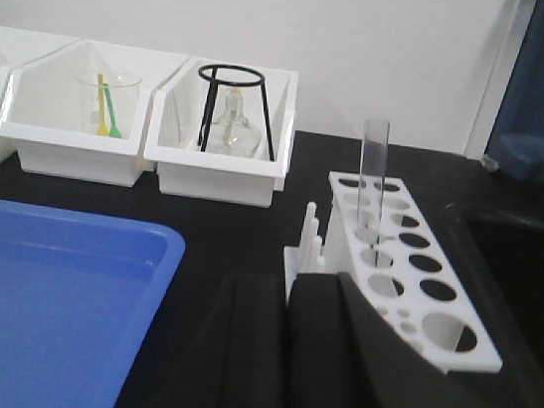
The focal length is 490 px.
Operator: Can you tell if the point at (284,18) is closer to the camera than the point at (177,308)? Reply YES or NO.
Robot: NO
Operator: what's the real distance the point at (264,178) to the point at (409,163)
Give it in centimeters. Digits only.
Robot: 29.2
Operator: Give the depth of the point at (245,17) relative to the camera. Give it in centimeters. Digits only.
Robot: 72.7
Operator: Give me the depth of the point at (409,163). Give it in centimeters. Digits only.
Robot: 73.5
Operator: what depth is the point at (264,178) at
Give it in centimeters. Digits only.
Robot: 54.2
